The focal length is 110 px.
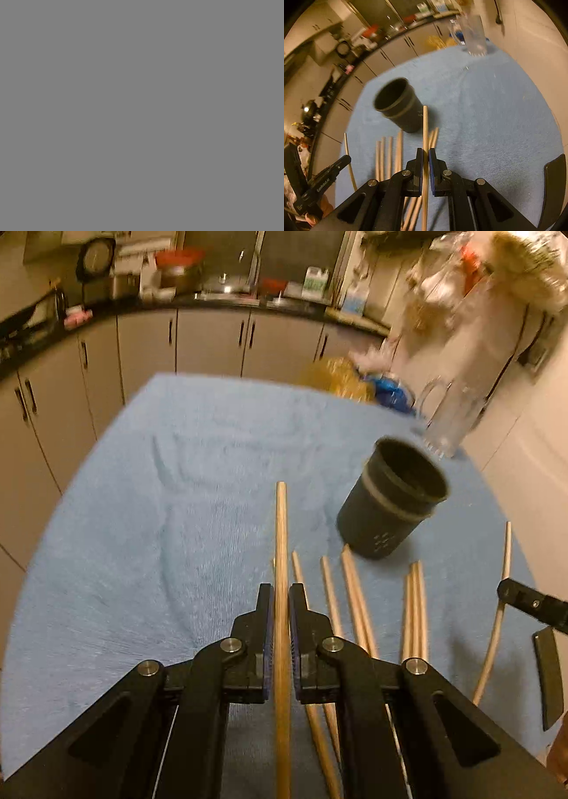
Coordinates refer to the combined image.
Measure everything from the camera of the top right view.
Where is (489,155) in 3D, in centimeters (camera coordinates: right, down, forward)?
(11.4, 5.6, 15.7)

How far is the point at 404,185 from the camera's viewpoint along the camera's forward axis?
70mm

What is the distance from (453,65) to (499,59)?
0.166 m

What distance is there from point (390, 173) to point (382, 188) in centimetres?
16.9

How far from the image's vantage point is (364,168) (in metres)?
0.255

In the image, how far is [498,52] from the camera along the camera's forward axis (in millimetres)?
265

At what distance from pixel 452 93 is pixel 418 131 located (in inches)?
4.89

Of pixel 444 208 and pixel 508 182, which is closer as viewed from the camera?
pixel 508 182

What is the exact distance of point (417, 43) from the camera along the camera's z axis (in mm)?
1075

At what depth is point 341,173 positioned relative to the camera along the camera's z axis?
0.944 ft

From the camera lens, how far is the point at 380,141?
0.276 m

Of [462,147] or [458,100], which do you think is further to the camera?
[458,100]

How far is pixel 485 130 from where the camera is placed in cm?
18.1

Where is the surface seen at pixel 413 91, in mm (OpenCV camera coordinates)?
(-19, -55, 183)

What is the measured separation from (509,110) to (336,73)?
2.083 m

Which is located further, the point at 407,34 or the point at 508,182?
the point at 407,34

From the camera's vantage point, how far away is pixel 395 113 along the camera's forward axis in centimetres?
17.4
